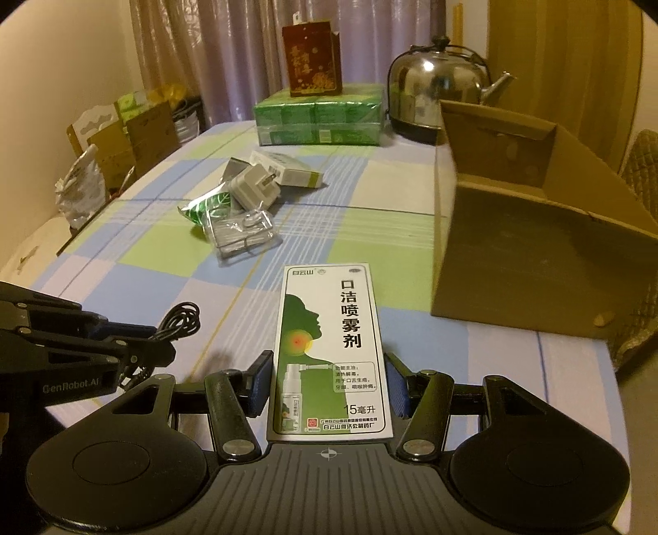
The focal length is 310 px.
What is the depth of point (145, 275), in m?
0.34
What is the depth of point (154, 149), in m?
1.17
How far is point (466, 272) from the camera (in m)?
0.22
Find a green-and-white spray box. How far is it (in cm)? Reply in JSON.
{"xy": [330, 391], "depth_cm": 12.3}
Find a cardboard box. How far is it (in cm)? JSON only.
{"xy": [551, 246], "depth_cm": 18.1}
